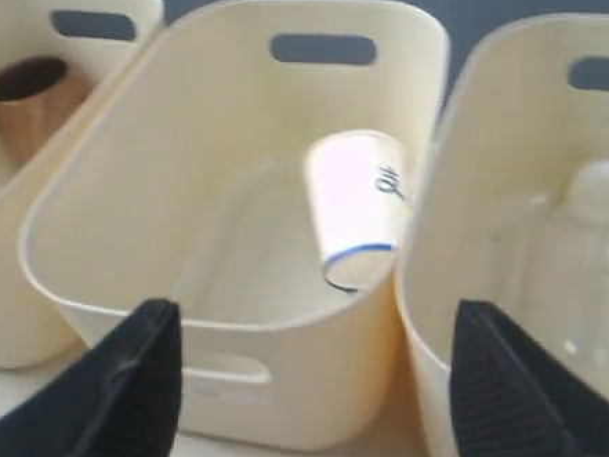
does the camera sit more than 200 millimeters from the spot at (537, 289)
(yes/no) yes
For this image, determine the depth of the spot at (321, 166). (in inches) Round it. Depth: 18 inches.
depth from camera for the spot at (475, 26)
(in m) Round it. Roughly 0.74 meters from the viewpoint.
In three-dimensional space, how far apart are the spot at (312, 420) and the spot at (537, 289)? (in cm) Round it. Straight line: 17 centimeters.
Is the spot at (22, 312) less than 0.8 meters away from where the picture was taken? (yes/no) yes
